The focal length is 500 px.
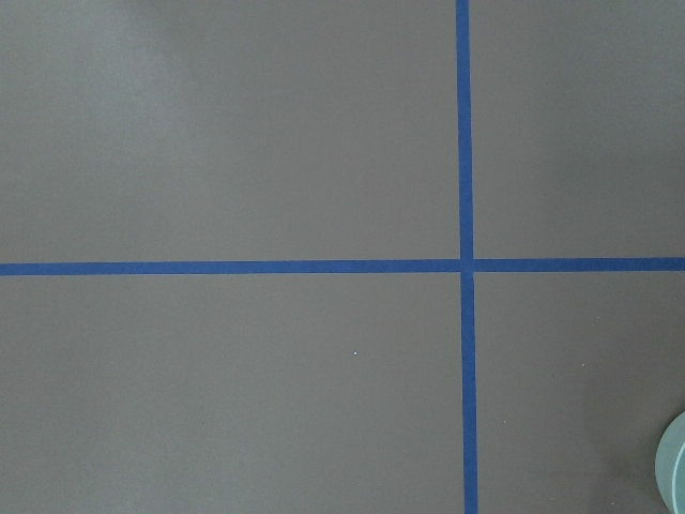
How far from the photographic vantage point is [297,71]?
404mm

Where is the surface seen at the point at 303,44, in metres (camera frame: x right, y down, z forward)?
(-0.032, -0.175, 0.405)

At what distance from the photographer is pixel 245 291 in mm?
398

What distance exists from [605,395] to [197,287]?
324mm

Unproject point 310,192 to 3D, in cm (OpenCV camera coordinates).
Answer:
(-2.5, -5.3, 39.7)

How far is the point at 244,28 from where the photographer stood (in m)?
0.410

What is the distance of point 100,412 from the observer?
405 millimetres

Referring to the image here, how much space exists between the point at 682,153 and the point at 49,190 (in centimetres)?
50.6

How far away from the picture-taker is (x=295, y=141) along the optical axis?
0.401 m

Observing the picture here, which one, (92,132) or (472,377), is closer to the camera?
(472,377)

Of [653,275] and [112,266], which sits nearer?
[653,275]

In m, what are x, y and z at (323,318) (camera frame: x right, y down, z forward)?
(-0.015, 0.047, 0.392)

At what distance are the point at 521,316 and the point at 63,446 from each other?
38.2 cm

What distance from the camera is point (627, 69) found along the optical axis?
15.02 inches

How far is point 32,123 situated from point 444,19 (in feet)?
1.163

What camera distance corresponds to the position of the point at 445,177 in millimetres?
388

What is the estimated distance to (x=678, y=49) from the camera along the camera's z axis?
379mm

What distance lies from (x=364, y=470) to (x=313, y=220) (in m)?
0.199

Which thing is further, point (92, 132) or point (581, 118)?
point (92, 132)

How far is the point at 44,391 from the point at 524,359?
38.8 centimetres

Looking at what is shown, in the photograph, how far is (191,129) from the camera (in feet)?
1.342
